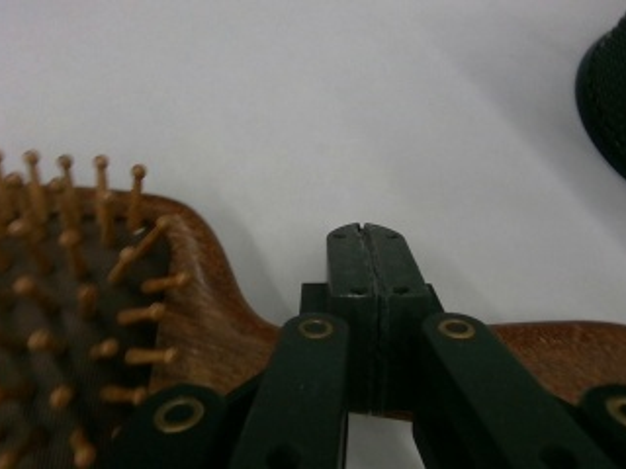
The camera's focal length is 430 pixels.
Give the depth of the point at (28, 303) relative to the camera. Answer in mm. Roughly 83 millimeters
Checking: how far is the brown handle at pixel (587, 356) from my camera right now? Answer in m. Roughly 0.088 meters
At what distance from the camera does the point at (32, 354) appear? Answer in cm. Roughly 7.9 centimeters
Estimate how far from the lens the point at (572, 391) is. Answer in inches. Roughly 3.3 inches
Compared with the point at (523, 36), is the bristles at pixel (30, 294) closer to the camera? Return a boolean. True
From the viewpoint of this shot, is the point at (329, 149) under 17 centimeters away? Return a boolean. True
